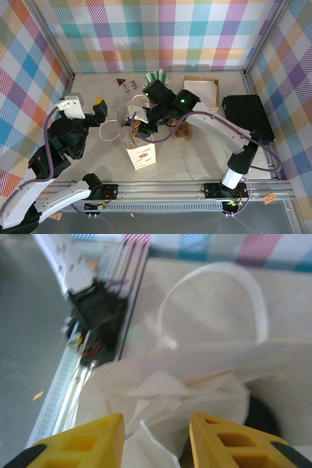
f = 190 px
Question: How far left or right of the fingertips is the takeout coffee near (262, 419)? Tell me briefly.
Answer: Around 13.6 cm right.

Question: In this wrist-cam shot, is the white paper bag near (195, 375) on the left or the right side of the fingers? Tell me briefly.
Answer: Going by the photo, right.

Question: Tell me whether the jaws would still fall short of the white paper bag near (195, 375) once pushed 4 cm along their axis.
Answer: Yes.

